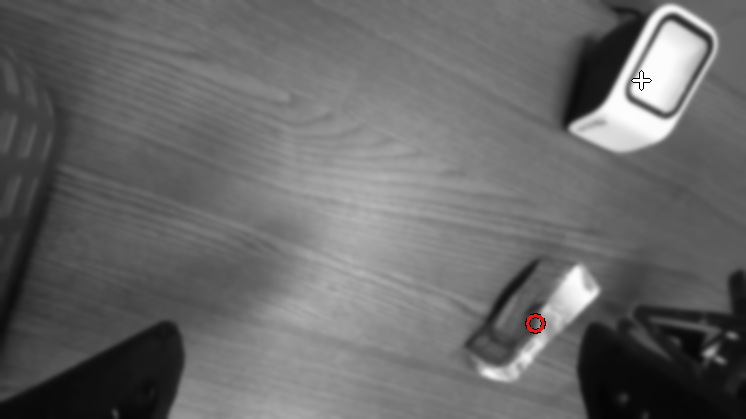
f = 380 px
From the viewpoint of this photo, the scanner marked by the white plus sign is 36.5 cm away.
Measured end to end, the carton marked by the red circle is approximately 14.0 cm.
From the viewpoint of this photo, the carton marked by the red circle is 34.1 cm away.
